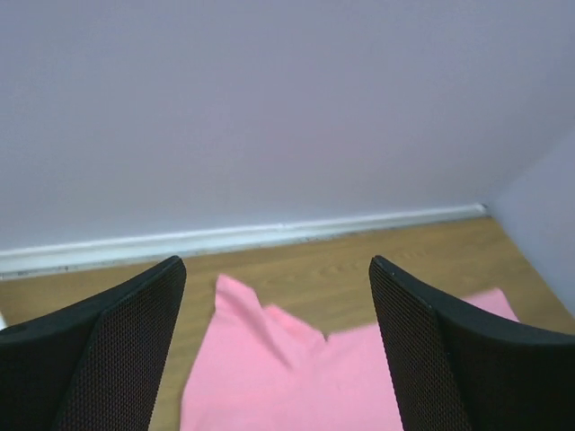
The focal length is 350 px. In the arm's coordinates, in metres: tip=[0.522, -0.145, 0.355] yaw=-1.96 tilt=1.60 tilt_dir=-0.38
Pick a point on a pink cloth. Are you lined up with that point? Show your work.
Pink cloth: at (268, 373)
Spot straight below the gripper: (198, 422)
Offset right in the image ≈ 0.079 m
Offset up in the image ≈ 0.060 m
Image right, in the arm's axes = (cos(yaw), sin(yaw)) = (cos(-1.96), sin(-1.96)) = (-0.379, -0.925)
Image up, in the arm's axes = (-sin(yaw), cos(yaw)) = (0.925, -0.379)
Move = offset right * image right + offset up * image up = 0.079 * (-0.379, -0.925) + 0.060 * (0.925, -0.379) = (0.026, -0.096) m
New position = tip + move = (0.522, -0.145) + (0.026, -0.096) = (0.548, -0.241) m
Length of the move = sqrt(0.026^2 + (-0.096)^2) = 0.099 m
Lined up (within 0.02 m)? 0.099 >= 0.02, so no
